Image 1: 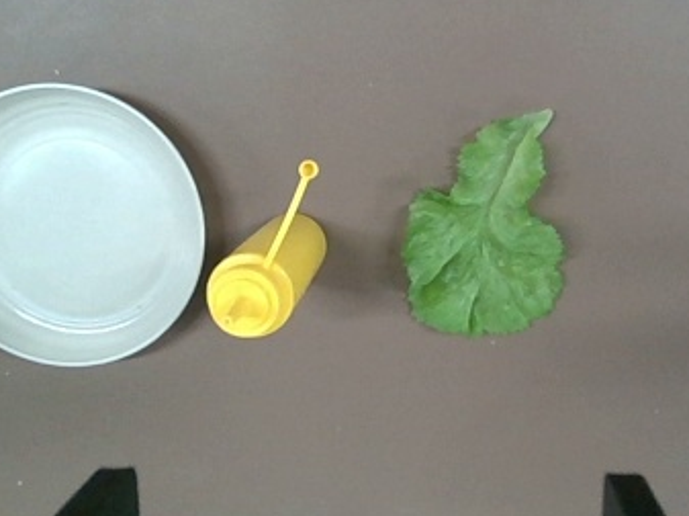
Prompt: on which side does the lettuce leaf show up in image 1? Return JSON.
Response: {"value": "right"}

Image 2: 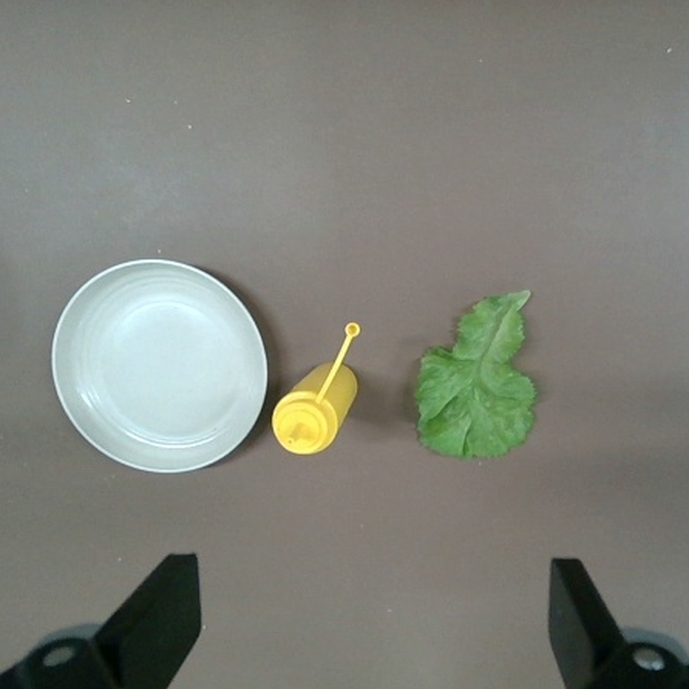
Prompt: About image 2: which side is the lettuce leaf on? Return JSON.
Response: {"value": "right"}

